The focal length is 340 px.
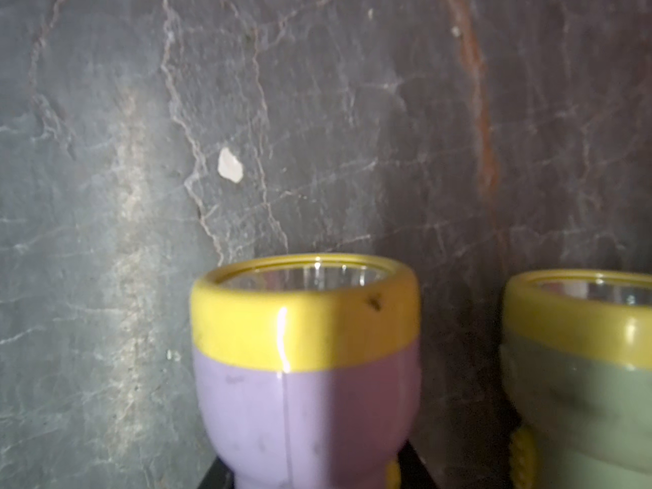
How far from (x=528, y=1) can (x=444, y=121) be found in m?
0.041

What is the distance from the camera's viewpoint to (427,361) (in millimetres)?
105

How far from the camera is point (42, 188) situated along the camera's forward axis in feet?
0.287

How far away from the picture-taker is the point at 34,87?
3.41 inches

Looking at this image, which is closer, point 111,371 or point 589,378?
point 589,378

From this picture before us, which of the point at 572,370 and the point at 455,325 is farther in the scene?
the point at 455,325

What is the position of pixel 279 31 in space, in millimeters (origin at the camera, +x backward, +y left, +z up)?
(-95, 13, 54)

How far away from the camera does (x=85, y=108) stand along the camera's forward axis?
0.089 metres

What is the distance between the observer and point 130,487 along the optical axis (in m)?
0.093

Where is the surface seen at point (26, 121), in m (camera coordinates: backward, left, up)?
(-0.087, 0.079, 0.030)

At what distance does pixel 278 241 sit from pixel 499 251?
0.068m

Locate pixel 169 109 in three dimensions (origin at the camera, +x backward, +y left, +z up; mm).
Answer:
(-92, 43, 34)

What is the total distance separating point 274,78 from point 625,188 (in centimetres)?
11.3

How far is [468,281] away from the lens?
10.6 centimetres

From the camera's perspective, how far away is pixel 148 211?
9.2cm

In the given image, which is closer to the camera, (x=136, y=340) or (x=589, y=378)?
(x=589, y=378)

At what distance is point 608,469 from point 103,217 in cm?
13.2

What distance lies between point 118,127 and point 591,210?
141mm

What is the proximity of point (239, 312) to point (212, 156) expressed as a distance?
56 mm

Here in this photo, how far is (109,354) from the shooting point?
91mm

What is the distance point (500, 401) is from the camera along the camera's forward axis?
0.356 ft
